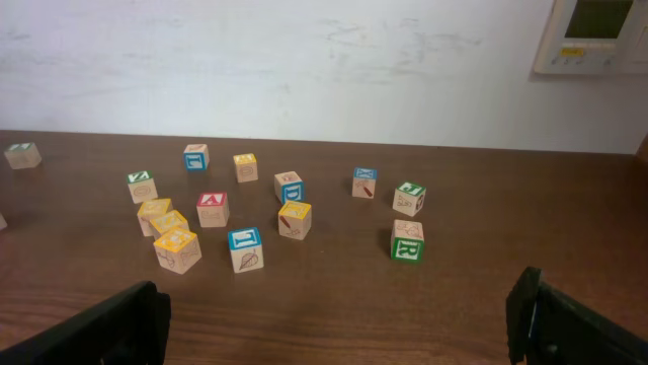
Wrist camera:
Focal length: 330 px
1. Hey, how wide's the cube at (176,246)? Use centimetres. Round it.
Approx. 5 centimetres
2. What's the range from the camera to the cube at (176,246)? Use centimetres. Round it.
Approx. 32 centimetres
